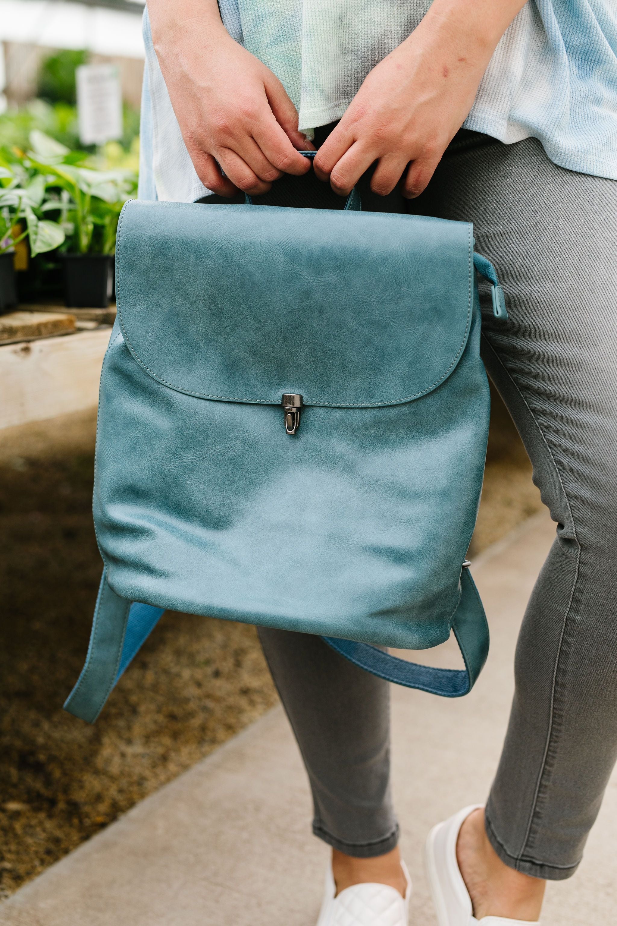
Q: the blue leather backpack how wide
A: Around 0.312 metres.
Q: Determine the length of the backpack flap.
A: Around 0.283 metres.
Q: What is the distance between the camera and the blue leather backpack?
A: Around 0.954 metres.
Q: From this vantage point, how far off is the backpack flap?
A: Around 0.940 metres.
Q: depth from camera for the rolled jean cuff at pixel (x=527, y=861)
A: Around 1.020 metres.
